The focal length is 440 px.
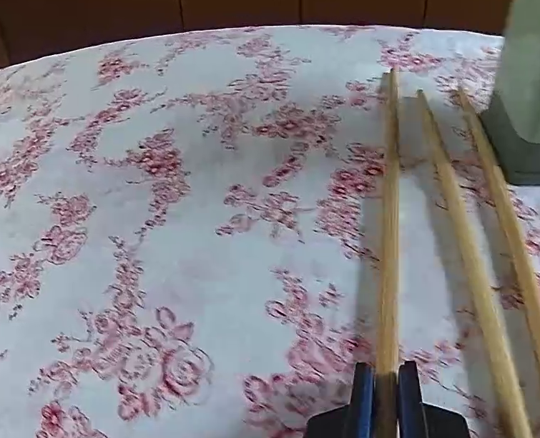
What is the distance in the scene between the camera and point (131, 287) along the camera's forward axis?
155mm

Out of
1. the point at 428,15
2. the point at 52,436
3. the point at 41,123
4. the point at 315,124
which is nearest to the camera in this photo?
the point at 52,436

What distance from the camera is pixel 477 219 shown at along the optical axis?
0.518 ft

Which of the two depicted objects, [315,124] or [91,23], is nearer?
[315,124]

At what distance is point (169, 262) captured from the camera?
0.16 m

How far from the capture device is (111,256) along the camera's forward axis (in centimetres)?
16.7

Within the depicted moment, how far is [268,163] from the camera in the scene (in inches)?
7.58

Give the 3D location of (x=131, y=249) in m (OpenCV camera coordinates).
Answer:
(-0.055, 0.010, 0.168)

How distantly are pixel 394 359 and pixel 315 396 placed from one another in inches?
1.03

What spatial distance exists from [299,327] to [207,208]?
66mm

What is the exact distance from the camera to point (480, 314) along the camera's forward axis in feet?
0.42

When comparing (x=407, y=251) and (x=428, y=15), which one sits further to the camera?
(x=428, y=15)

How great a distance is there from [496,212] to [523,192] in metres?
0.02

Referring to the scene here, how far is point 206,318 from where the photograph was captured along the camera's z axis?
14.3cm

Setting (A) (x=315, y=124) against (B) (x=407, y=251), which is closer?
(B) (x=407, y=251)

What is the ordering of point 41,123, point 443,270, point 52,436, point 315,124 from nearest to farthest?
1. point 52,436
2. point 443,270
3. point 315,124
4. point 41,123

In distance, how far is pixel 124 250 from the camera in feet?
0.55

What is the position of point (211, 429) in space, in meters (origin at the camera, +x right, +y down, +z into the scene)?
(-0.020, 0.059, 0.117)

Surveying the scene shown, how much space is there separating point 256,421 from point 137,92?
20.3cm

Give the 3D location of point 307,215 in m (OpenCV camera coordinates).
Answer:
(0.014, -0.001, 0.169)

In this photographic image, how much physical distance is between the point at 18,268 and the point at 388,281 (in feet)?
0.50

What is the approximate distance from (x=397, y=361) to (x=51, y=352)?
12.0 cm

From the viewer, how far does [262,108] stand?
220 millimetres
